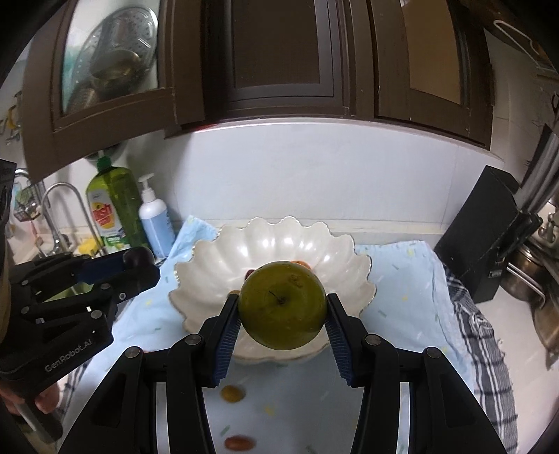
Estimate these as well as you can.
Compared with the plum, which side edge of the frame is the green apple closer to, right or left? Return JSON. -> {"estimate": "right"}
In a left-right flipped copy of this picture, which side would the plum be on relative to the green apple, right or left? Return JSON. -> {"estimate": "right"}
From the camera's own point of view, is the light blue cloth at pixel (402,290) toward its right or left? Return JSON. -> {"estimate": "right"}
